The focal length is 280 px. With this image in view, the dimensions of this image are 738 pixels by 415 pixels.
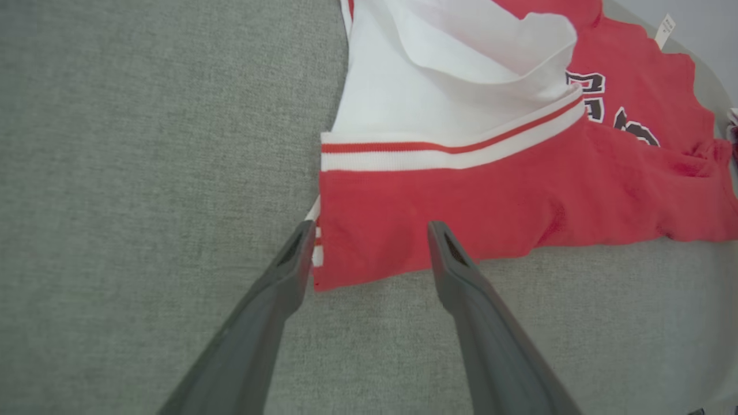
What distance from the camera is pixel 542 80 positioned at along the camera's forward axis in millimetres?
130

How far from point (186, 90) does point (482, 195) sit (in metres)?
0.136

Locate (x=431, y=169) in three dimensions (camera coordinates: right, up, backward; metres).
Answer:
(0.029, 0.013, -0.126)

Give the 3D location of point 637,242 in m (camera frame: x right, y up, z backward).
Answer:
(0.181, -0.029, -0.182)

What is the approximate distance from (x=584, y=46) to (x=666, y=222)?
5.78 inches

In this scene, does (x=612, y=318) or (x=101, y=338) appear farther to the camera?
(x=612, y=318)

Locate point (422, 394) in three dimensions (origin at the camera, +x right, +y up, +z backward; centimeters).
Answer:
(2.3, -8.3, -11.8)

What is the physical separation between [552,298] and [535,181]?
6.4cm

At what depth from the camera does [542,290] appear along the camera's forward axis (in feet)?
0.482

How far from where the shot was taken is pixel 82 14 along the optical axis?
10.7 centimetres

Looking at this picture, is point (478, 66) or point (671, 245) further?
point (671, 245)

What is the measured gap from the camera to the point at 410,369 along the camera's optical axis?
119 millimetres

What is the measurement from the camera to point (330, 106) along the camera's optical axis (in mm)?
129

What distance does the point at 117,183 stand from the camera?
0.324 ft

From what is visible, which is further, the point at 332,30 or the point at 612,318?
the point at 612,318

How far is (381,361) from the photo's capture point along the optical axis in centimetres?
11.6

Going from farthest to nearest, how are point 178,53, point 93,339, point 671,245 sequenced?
point 671,245 > point 178,53 > point 93,339

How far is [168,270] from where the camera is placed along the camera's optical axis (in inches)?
3.90

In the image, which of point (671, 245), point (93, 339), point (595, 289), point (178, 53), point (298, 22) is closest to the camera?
point (93, 339)

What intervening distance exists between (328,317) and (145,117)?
0.106 m

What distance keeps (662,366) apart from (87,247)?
31.2 cm

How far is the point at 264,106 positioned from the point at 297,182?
0.118 ft

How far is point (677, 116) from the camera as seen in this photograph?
0.245 m
